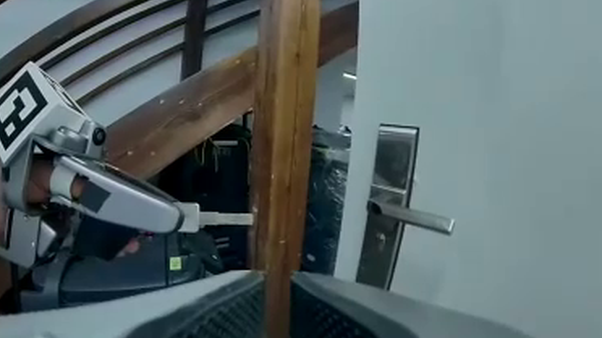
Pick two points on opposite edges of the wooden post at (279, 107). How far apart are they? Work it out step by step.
True size ≈ 18.3 cm
Endpoints: (256, 106), (312, 110)
Size in the image = √((312 − 256)² + (110 − 106)²) = 56 px
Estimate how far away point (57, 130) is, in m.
0.16
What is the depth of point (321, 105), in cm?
293.7
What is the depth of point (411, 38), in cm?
34.6
